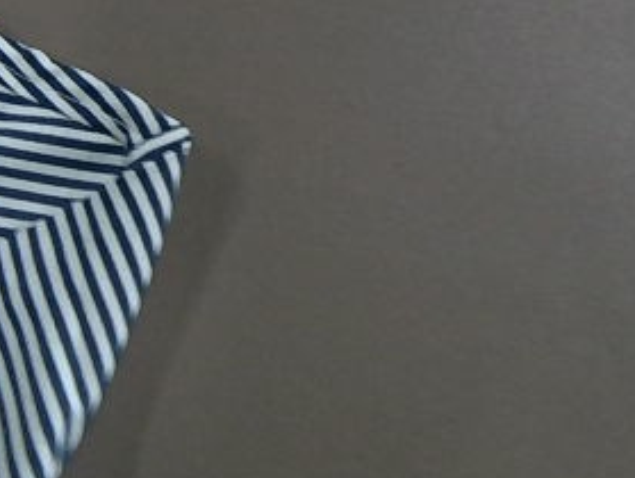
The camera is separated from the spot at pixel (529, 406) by 12.1 in.
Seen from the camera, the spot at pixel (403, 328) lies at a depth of 12.4 in.
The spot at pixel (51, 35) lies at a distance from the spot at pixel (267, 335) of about 4.8 in.
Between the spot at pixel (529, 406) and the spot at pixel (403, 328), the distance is 1.7 in.
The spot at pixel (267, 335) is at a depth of 12.6 in.
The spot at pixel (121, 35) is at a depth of 13.5 in.
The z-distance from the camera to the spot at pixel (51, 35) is 13.7 in.
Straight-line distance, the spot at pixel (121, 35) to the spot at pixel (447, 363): 5.8 in.
